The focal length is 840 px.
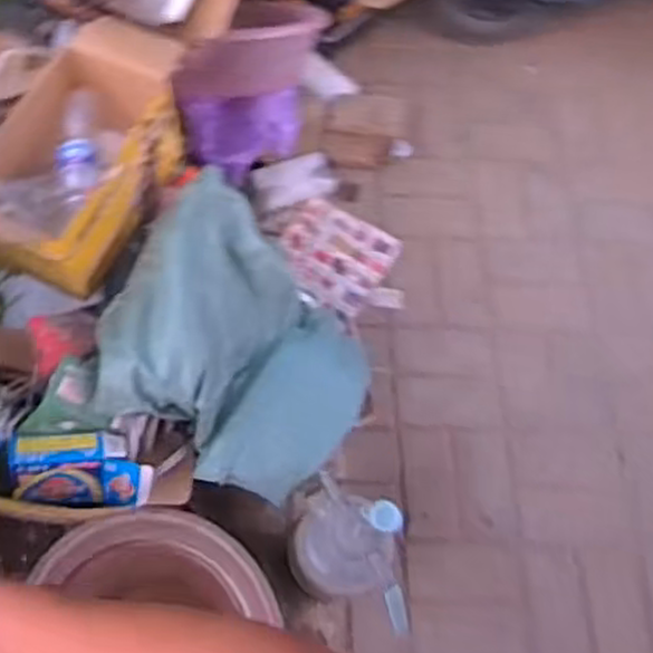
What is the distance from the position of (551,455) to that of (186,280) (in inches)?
29.41

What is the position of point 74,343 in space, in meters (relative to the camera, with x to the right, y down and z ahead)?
(-0.372, 0.024, 1.196)

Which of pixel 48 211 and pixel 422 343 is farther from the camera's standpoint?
pixel 422 343

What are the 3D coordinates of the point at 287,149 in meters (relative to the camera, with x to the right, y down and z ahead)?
(-0.078, -0.335, 1.574)

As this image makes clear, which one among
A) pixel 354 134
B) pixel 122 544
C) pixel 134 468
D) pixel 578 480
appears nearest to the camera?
pixel 134 468

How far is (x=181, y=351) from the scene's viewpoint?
1154 mm

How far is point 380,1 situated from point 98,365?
94.8 centimetres

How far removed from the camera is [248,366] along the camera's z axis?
1277 millimetres

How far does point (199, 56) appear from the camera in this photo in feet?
5.188

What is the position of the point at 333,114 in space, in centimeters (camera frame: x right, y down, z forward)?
(0.8, -42.5, 168.2)

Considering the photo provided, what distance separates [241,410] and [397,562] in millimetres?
389

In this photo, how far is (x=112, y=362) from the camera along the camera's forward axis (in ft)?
3.849

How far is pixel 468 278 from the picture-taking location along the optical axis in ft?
5.506

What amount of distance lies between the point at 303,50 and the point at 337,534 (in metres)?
0.908

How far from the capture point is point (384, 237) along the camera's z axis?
167.2cm

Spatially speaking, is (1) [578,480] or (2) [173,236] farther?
(1) [578,480]

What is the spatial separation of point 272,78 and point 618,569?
1048 millimetres

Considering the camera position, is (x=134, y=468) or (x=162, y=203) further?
(x=162, y=203)

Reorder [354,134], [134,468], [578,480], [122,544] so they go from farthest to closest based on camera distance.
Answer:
[354,134], [578,480], [122,544], [134,468]

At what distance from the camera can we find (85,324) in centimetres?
125.5

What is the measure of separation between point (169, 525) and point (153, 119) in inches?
24.75

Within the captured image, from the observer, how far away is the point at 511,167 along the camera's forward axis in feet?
5.562

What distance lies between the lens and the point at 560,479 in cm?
153.5
